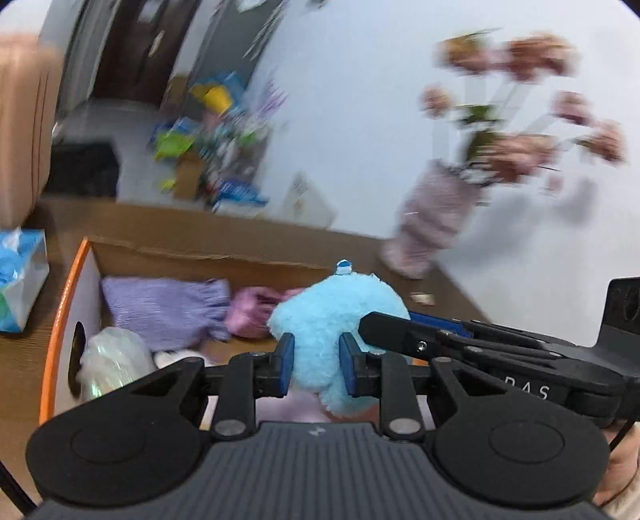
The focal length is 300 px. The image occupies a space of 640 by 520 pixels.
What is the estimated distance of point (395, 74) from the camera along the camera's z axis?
0.960m

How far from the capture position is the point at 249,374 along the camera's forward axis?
84mm

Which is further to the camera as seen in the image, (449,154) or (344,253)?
(449,154)

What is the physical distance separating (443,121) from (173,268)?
867mm

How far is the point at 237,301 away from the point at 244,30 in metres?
2.833

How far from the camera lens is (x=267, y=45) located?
2.183 meters

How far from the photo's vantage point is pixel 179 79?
3.105 meters

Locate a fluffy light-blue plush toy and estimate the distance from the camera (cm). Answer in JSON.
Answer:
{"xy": [336, 320], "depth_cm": 15.8}

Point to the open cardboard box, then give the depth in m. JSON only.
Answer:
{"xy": [188, 259], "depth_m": 0.284}

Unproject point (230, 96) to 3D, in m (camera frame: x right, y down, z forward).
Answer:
(-0.717, -1.387, 2.071)

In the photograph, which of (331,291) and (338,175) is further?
(338,175)

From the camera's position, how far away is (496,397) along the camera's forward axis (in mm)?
63

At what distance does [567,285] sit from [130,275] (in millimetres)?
774

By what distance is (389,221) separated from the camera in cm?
98.0

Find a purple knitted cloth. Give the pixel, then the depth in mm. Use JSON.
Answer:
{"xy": [163, 307], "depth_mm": 249}

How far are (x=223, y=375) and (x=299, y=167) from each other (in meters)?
1.508

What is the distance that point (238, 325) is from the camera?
289 millimetres

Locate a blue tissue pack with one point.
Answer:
(19, 276)

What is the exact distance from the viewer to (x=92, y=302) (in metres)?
0.218

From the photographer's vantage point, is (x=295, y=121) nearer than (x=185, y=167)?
Yes

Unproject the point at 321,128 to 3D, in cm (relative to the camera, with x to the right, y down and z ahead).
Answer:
(1.4, -67.6, 135.4)
